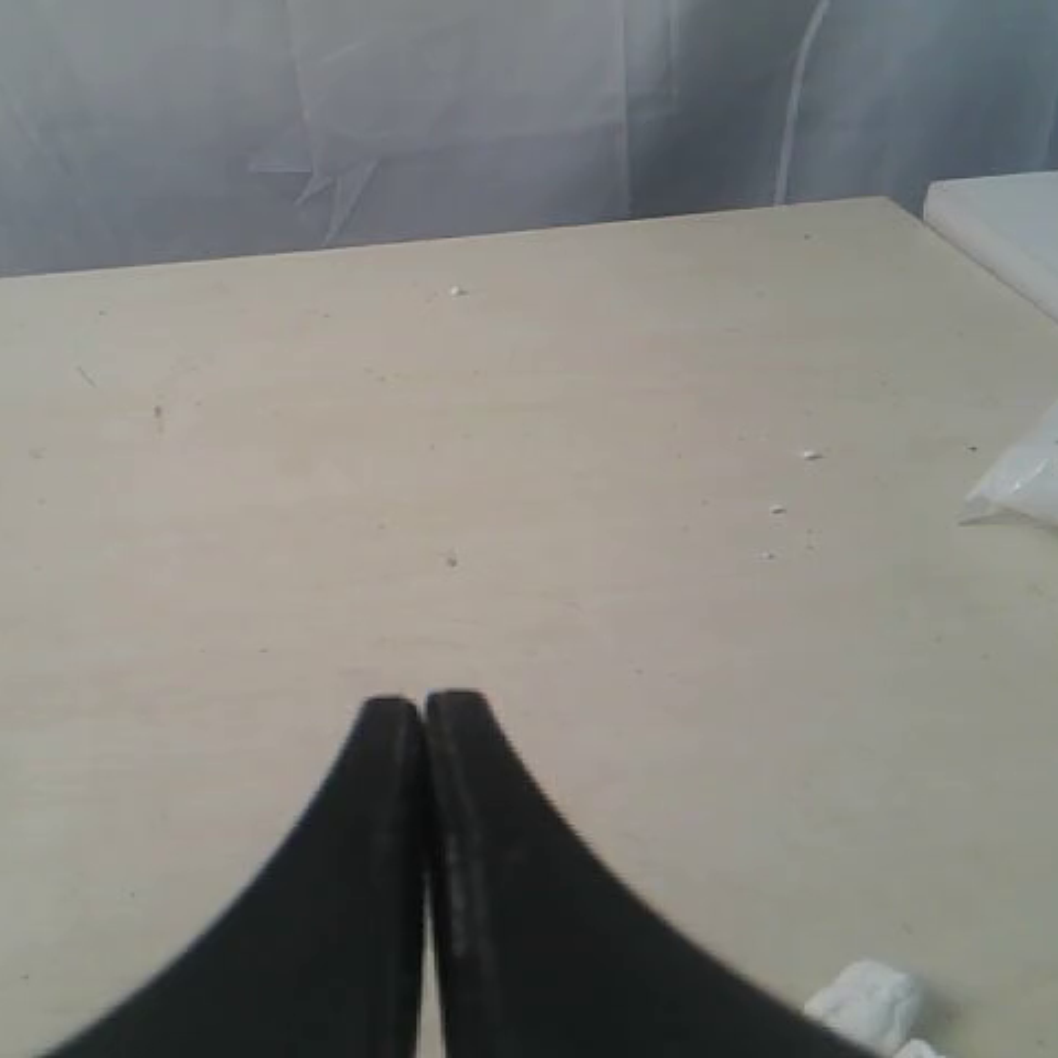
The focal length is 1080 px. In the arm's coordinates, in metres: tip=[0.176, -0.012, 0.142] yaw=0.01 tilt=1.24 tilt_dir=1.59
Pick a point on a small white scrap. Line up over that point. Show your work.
Small white scrap: at (873, 1003)
Going straight down, the gripper lands: below the picture
Offset right in the picture ~ 0.104 m
Offset up in the picture ~ 0.049 m
Picture right, in the arm's axes = (cos(yaw), sin(yaw)) = (cos(0.01), sin(0.01)) = (1.000, 0.010)
Picture up, in the arm's axes = (-sin(yaw), cos(yaw)) = (-0.010, 1.000)
Move = offset right * picture right + offset up * picture up = 0.104 * (1.000, 0.010) + 0.049 * (-0.010, 1.000) = (0.104, 0.050) m
Goal = tip + move = (0.176, -0.012) + (0.104, 0.050) = (0.280, 0.038) m
Distance to move = sqrt(0.104**2 + 0.050**2) = 0.115 m
Lined up to begin with (within 0.02 m)? 0.115 >= 0.02, so no
